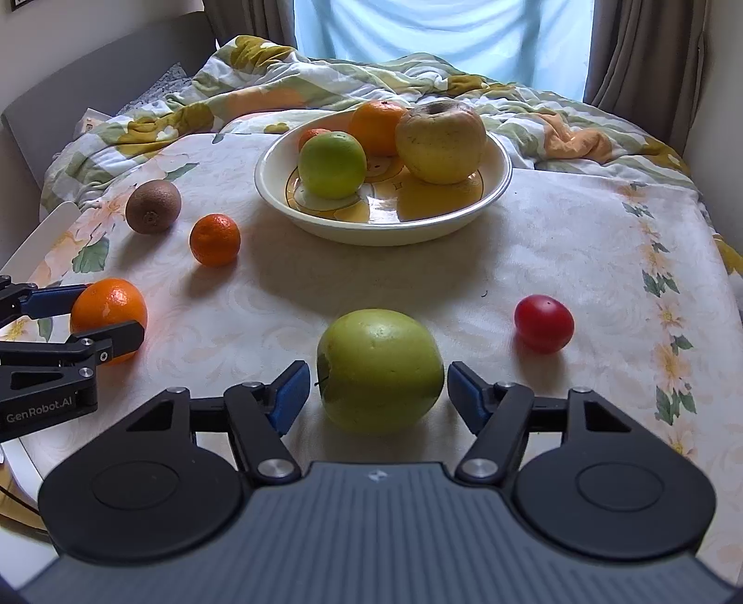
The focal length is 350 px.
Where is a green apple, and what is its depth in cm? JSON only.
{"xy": [379, 369], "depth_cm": 11.0}
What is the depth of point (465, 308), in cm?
19.3
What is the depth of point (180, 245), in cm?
24.7
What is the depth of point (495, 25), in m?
1.04
